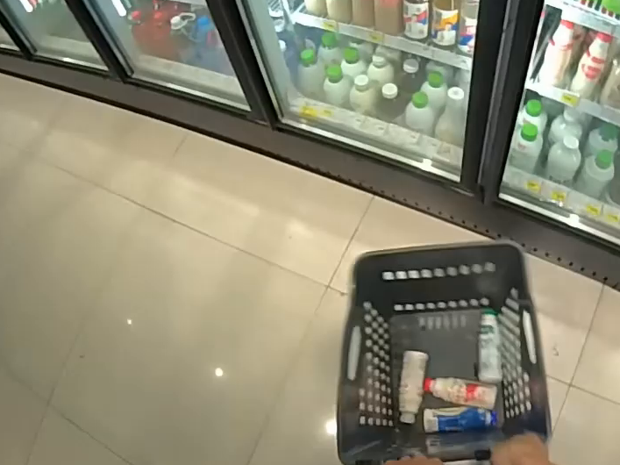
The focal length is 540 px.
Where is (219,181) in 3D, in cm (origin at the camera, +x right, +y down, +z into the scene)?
(-36.8, -20.5, 214.9)

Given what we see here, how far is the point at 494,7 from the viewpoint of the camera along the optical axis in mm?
841

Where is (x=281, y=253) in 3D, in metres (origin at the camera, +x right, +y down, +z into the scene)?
(-0.102, 0.071, 1.908)

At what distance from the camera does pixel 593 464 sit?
145.4 cm

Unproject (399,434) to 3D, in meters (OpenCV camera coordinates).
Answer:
(0.242, 0.581, 1.464)

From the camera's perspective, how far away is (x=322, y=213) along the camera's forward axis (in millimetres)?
1986

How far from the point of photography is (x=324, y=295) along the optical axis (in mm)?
1811

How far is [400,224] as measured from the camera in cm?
192.4

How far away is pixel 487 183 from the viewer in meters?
1.347

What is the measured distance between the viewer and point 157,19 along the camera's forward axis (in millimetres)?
1807

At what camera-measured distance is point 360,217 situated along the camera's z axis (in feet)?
6.441

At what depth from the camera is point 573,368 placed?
153.5 cm
